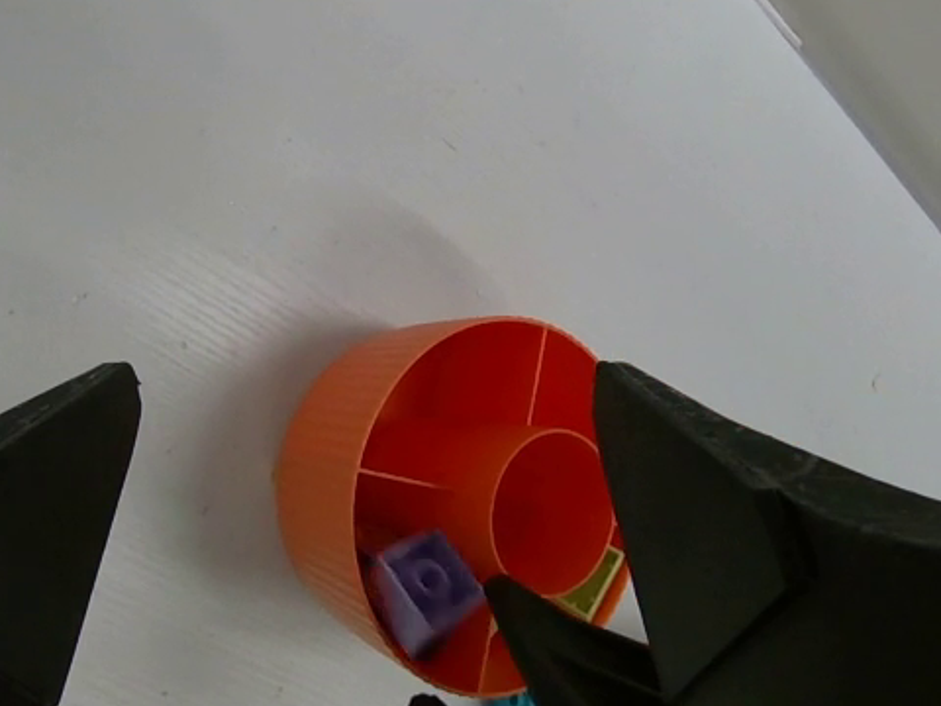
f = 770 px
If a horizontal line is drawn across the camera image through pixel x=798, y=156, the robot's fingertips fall below it.
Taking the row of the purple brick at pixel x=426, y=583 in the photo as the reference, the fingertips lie above it.
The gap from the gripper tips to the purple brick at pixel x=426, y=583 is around 161mm.
